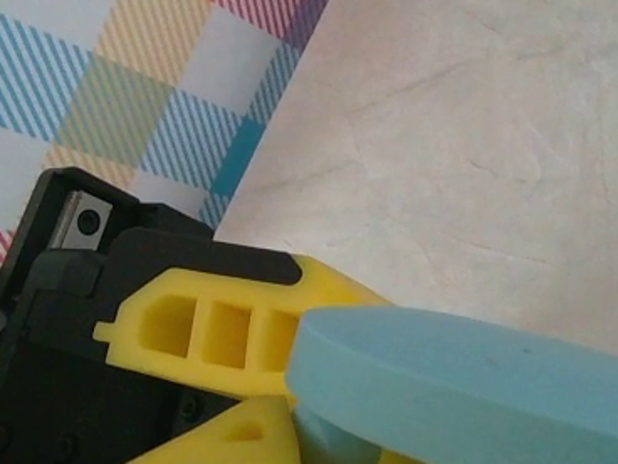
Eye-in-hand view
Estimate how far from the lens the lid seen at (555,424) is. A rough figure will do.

Around 60 millimeters

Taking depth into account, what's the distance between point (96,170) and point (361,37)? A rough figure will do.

Around 272 millimeters

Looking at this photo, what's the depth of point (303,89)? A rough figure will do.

Around 608 millimeters

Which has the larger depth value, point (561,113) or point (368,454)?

Point (561,113)

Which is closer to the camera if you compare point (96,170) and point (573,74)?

Point (573,74)

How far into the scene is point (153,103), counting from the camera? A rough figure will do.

Around 617 millimeters

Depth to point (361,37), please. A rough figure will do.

Around 567 millimeters

